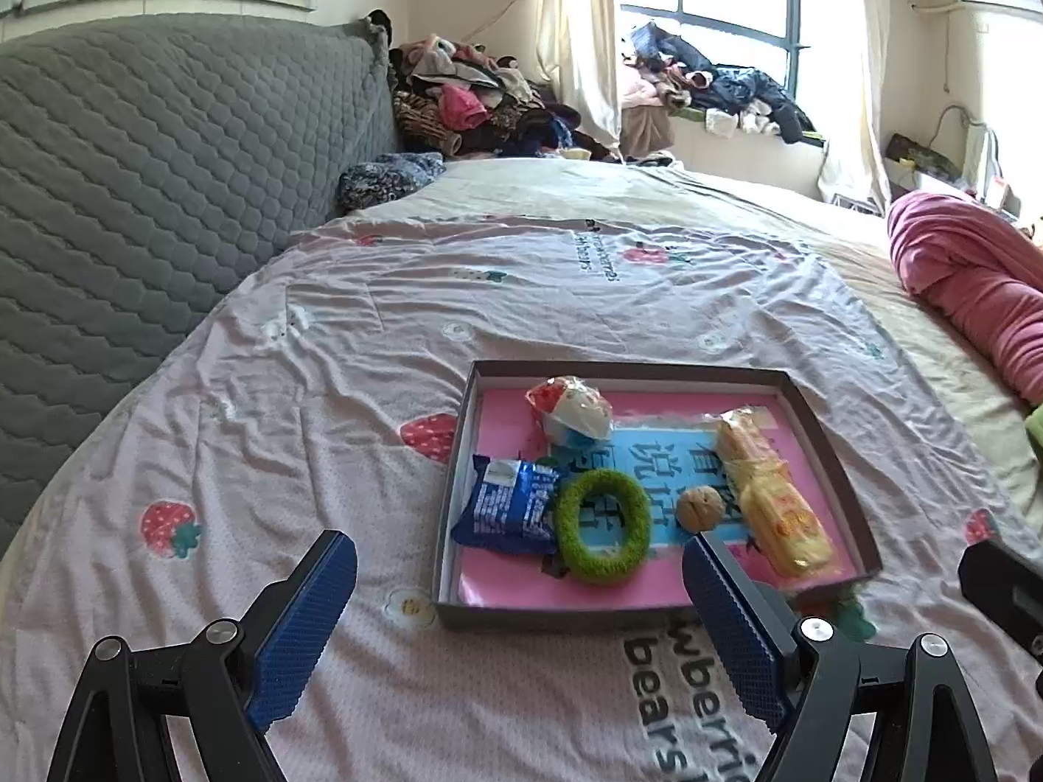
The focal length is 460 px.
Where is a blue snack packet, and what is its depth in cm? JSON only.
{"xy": [508, 519], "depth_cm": 29.0}
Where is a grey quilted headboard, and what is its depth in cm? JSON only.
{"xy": [189, 173], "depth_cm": 52.2}
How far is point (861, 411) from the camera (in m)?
0.394
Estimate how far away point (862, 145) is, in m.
1.759
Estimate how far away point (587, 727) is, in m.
0.205
